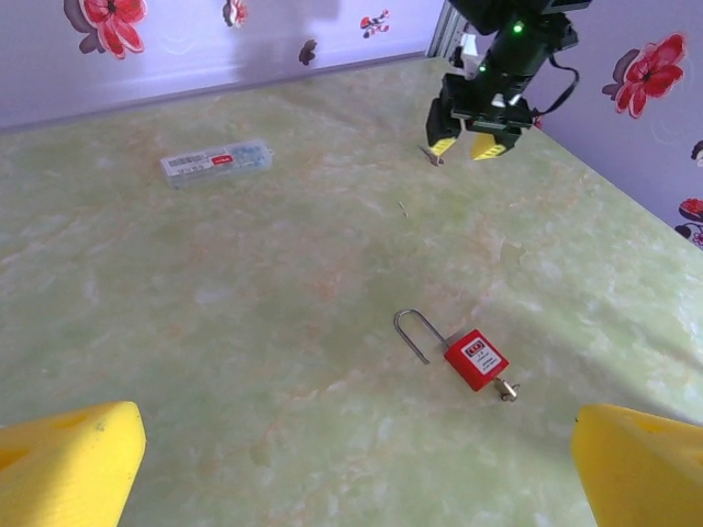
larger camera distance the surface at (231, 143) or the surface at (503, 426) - the surface at (231, 143)
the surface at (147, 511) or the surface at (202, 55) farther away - the surface at (202, 55)
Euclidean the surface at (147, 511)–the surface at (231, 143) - 417 millimetres
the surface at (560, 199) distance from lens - 622 millimetres
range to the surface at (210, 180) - 503 millimetres
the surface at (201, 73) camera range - 614 millimetres
